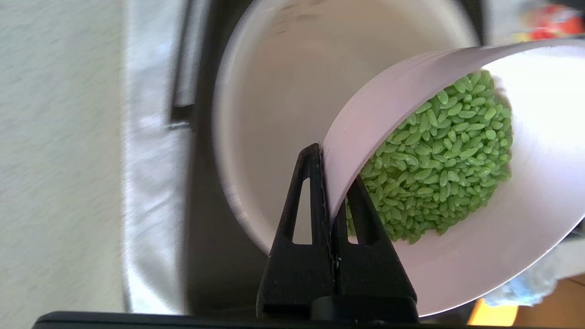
From where the picture was taken, the spot at <494, 189> is about 16 centimeters away.
The estimated depth of the spot at <556, 193> from the camera is 13 centimeters.
Taking depth into account, the spot at <556, 193> and the spot at <138, 127> are 33 centimeters apart.
The depth offset of the spot at <236, 32> relative to the spot at <444, 173> is 3 centimeters.
The depth of the spot at <138, 127> is 30 centimeters.
The spot at <159, 96> sits 30 centimeters from the camera.
